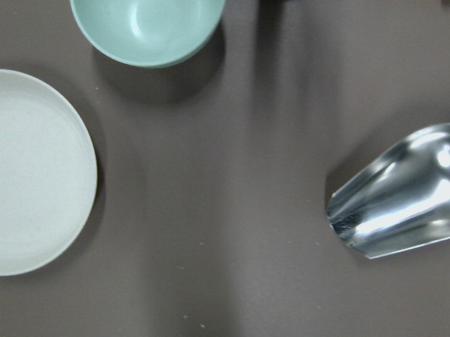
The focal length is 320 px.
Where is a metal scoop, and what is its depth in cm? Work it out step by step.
Pixel: (391, 210)
Edge pixels: (383, 152), (410, 249)
Apparent size = √((410 - 383)² + (249 - 152)²) = 101 px
Physical size ≈ 9.1 cm
Distance = focal length · physical size / apparent size = 320 · 9.1 / 101 = 28.8 cm
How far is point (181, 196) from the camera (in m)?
0.325
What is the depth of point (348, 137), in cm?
31.4
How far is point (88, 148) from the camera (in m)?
0.319
